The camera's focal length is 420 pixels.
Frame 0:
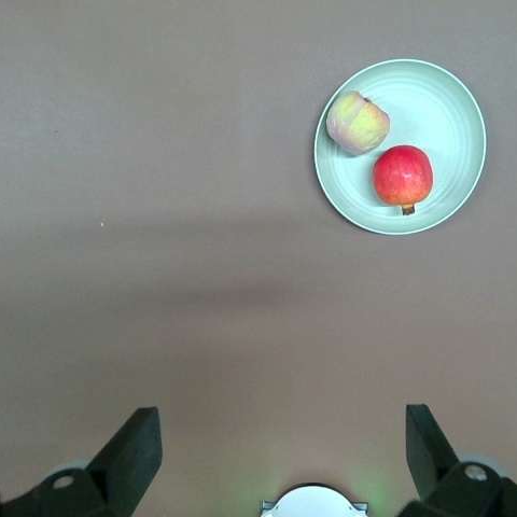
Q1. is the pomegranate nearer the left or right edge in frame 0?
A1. right

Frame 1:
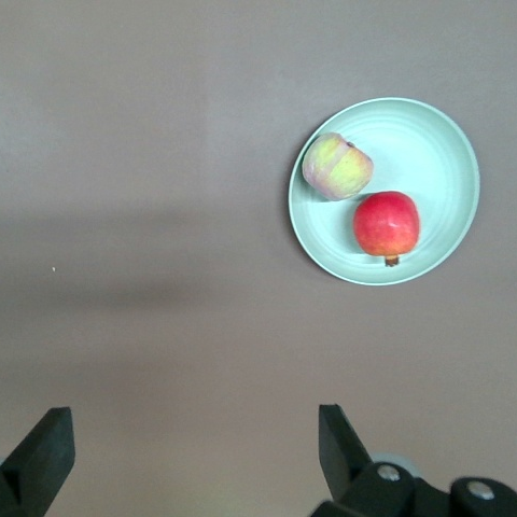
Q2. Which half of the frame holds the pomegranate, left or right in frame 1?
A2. right

